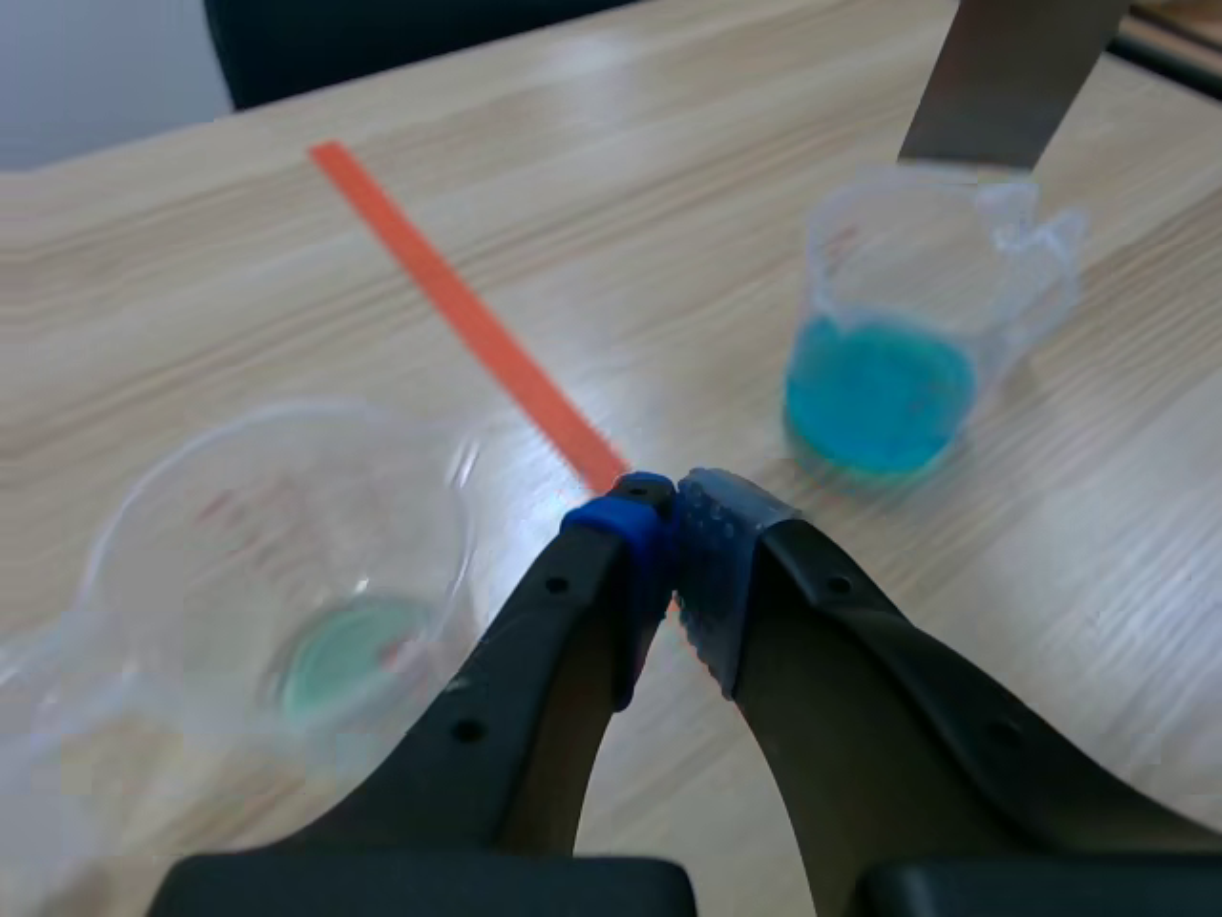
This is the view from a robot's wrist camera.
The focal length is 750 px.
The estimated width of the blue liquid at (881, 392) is 71 mm.
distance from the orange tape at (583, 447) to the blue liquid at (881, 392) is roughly 120 mm
